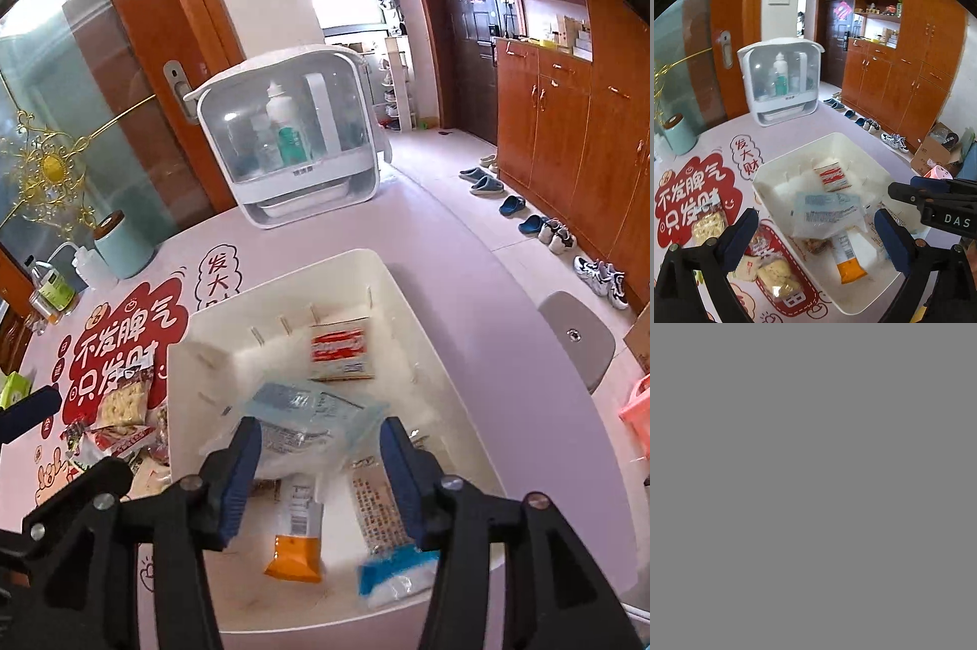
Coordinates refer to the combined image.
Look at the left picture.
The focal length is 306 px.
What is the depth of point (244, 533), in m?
0.250
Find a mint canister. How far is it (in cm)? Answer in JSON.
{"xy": [122, 246], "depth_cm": 51.6}
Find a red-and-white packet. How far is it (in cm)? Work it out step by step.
Position in the image: (338, 353)
Edge pixels: (310, 352), (366, 348)
Size in pixels = √((366 − 310)² + (352 − 348)²) = 56 px
True size ≈ 6.4 cm
Depth = focal length × true size / size in pixels = 306 × 6.4 / 56 = 35.0 cm
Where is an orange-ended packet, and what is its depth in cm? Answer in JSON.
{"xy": [297, 539], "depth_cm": 22.8}
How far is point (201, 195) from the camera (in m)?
0.603
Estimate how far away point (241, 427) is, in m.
0.114
